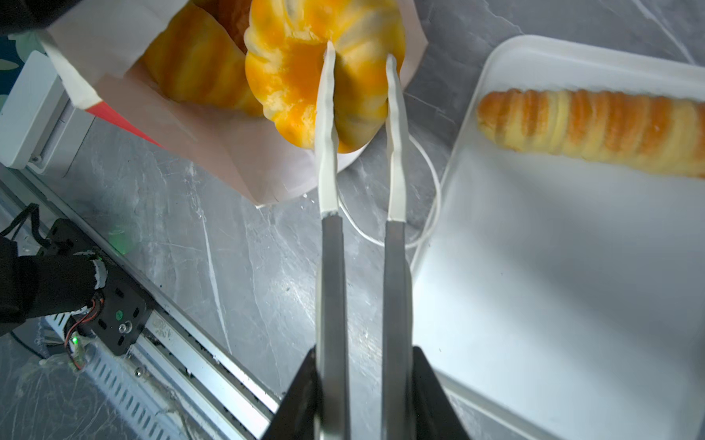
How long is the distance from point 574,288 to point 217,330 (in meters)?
0.352

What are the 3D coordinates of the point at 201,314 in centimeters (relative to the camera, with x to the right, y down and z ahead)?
(-17.1, 10.0, 31.5)

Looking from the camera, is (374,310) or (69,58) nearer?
(69,58)

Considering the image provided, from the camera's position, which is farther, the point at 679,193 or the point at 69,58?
the point at 679,193

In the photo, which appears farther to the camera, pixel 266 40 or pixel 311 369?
pixel 266 40

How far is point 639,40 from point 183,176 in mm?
493

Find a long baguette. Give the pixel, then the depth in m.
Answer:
(603, 132), 0.195 m

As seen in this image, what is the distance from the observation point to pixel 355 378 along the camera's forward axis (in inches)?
10.27

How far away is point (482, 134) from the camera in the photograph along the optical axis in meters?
0.246

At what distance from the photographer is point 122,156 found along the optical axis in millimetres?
374

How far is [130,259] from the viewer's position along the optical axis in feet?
1.154

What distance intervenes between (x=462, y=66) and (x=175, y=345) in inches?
16.66

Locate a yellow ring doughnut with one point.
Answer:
(294, 53)

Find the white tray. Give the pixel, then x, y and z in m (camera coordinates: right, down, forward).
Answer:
[561,267], at (0.177, 0.037, 0.220)

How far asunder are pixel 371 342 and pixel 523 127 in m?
0.224

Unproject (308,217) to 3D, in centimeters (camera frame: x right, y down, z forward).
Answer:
(-4.5, -0.3, 29.0)

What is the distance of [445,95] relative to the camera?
0.862 feet

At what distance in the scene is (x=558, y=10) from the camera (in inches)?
9.51

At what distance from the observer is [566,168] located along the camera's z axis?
0.739 ft

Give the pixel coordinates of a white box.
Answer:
[27, 111]

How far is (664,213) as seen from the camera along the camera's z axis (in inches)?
8.01
